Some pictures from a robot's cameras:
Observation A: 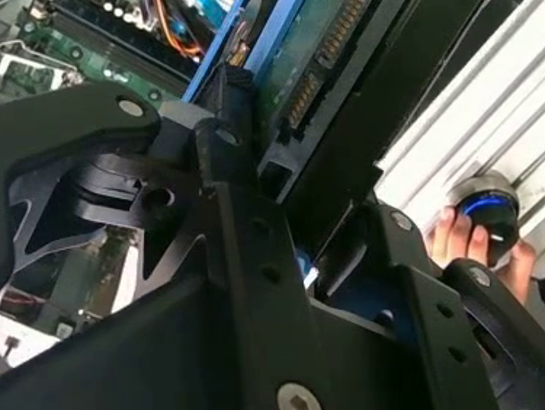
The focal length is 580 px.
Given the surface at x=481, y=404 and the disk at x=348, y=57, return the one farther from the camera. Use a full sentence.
Ranking the surface at x=481, y=404 and the disk at x=348, y=57 by depth, the farther comes out as the disk at x=348, y=57.
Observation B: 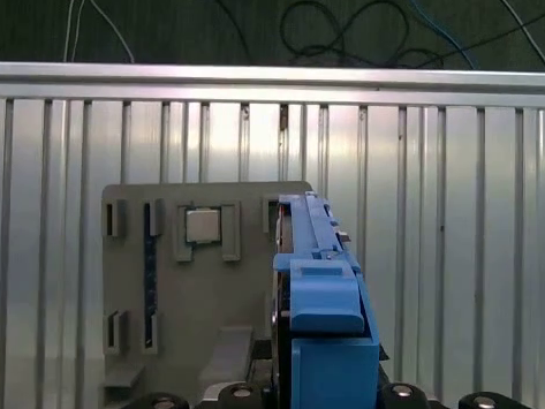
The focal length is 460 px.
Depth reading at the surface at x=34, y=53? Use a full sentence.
From where the picture was taken, the surface at x=34, y=53 is about 132 centimetres away.
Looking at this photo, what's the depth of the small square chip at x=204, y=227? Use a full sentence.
The depth at the small square chip at x=204, y=227 is 45 centimetres.
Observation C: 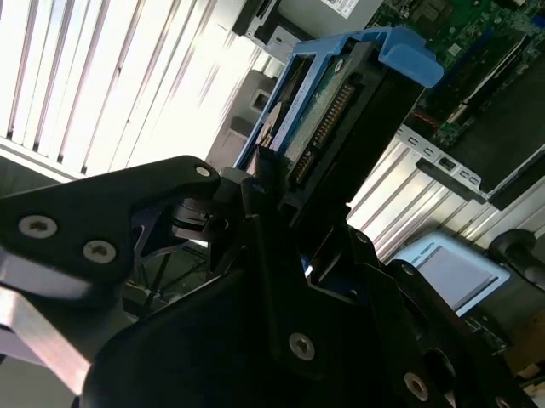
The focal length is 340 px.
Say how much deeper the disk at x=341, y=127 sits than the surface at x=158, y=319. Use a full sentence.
The disk at x=341, y=127 is farther from the camera than the surface at x=158, y=319 by 5 centimetres.
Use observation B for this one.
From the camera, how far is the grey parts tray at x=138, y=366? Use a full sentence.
The range from the camera to the grey parts tray at x=138, y=366 is 45 centimetres.
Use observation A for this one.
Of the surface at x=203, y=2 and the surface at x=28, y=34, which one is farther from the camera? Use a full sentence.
Of the pair the surface at x=28, y=34 and the surface at x=203, y=2, the one farther out is the surface at x=28, y=34.
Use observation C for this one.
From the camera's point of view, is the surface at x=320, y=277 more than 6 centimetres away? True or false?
true
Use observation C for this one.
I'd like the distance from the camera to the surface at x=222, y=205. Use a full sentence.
From the lens, the surface at x=222, y=205 is about 11 centimetres away.
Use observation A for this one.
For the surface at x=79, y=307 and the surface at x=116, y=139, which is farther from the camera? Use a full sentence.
Of the surface at x=79, y=307 and the surface at x=116, y=139, the more remote from the camera is the surface at x=79, y=307.
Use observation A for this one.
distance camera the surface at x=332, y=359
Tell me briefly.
The surface at x=332, y=359 is at a depth of 8 centimetres.
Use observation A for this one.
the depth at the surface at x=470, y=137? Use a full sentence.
The distance between the lens and the surface at x=470, y=137 is 56 centimetres.
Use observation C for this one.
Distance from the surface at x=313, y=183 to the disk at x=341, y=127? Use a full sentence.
Measured in 3D, the distance from the disk at x=341, y=127 to the surface at x=313, y=183 is 2 centimetres.
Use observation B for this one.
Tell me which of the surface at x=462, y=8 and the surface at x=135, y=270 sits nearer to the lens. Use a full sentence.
Comparing the surface at x=462, y=8 with the surface at x=135, y=270, the nearer to the camera is the surface at x=135, y=270.
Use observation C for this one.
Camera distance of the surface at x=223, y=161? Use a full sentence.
The distance between the lens and the surface at x=223, y=161 is 55 centimetres.
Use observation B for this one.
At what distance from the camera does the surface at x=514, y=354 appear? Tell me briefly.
The depth of the surface at x=514, y=354 is 46 centimetres.
